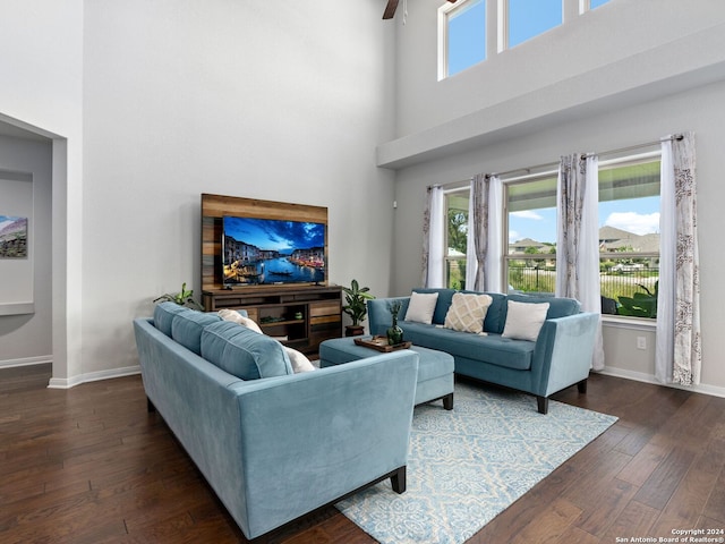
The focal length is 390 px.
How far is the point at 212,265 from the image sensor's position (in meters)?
4.70

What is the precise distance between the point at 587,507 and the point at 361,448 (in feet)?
3.83

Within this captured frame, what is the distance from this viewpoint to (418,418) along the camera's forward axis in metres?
2.99

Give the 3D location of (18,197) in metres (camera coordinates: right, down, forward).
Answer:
(-4.02, -0.87, 4.55)

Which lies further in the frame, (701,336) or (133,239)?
(133,239)

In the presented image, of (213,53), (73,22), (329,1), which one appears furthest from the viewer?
(329,1)

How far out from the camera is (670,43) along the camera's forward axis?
342 centimetres

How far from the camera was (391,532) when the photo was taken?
1735 mm

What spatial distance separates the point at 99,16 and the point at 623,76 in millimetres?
5290

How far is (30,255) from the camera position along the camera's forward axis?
4.64m

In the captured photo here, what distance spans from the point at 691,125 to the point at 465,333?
2.89 meters

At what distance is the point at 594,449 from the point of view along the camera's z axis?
2.52m

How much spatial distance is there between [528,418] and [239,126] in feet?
15.2

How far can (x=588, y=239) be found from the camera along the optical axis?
14.1ft

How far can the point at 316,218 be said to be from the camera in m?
5.59

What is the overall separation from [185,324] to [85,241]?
2.57 m

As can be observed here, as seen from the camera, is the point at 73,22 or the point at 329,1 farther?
the point at 329,1

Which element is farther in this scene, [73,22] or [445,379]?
[73,22]

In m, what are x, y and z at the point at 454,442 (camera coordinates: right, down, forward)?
(0.62, 1.14, 2.61)

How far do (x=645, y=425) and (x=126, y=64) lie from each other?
5.93m

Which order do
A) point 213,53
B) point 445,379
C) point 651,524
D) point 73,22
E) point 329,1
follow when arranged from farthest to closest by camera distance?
point 329,1, point 213,53, point 73,22, point 445,379, point 651,524

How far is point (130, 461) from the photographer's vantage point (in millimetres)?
2367

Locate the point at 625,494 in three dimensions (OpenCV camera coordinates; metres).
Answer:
(1.37, 1.16, 2.02)
